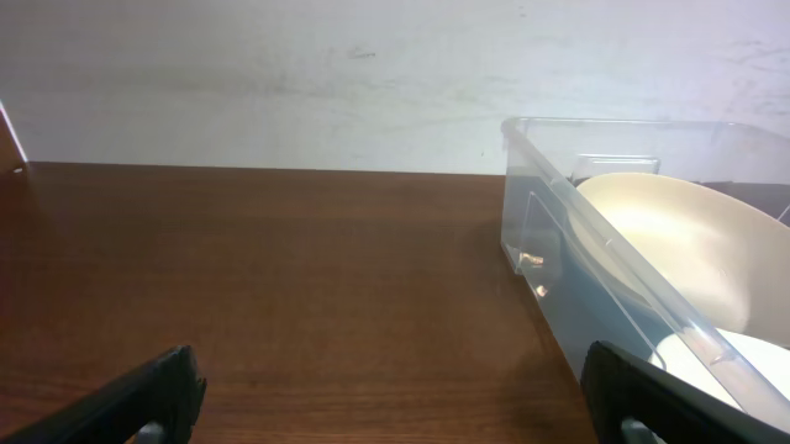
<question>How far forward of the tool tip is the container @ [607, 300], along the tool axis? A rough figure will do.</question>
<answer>13 centimetres</answer>
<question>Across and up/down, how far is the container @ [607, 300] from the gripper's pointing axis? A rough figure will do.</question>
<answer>right: 13 centimetres, down: 8 centimetres</answer>
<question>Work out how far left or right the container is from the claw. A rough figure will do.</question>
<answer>right: 13 centimetres</answer>
